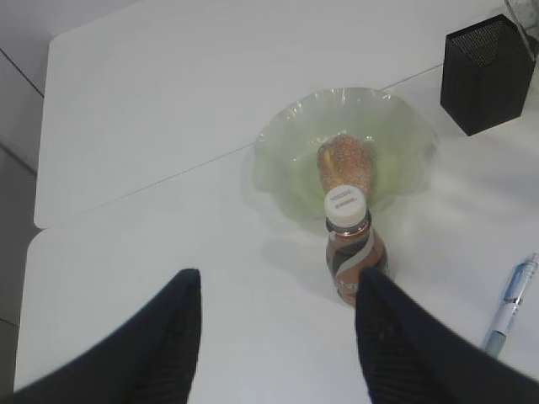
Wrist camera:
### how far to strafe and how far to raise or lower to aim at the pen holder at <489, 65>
right by 23 centimetres; up by 4 centimetres

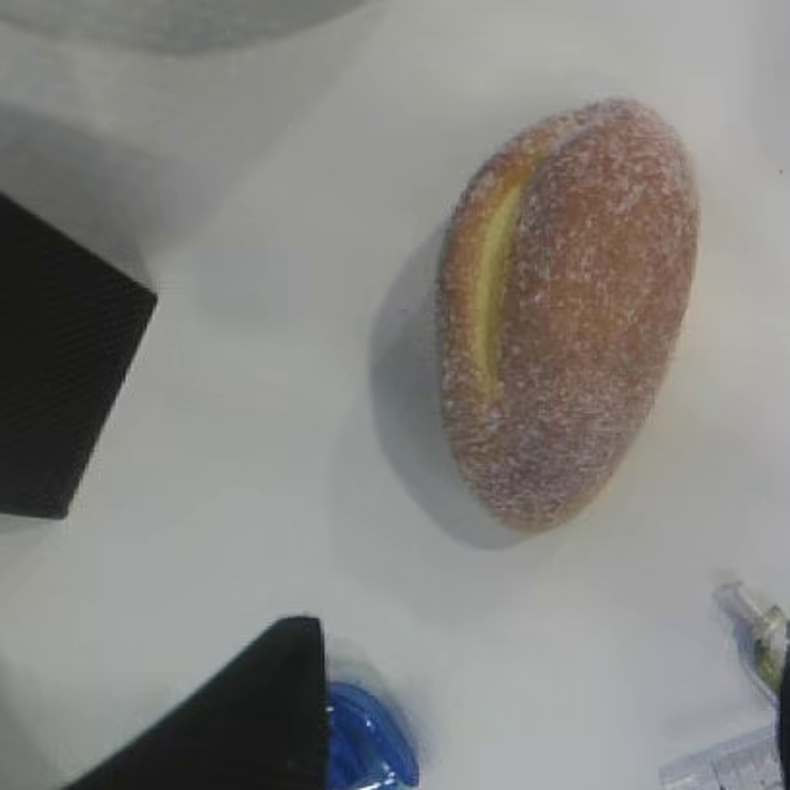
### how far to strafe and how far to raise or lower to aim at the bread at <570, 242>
right by 0 centimetres; up by 4 centimetres

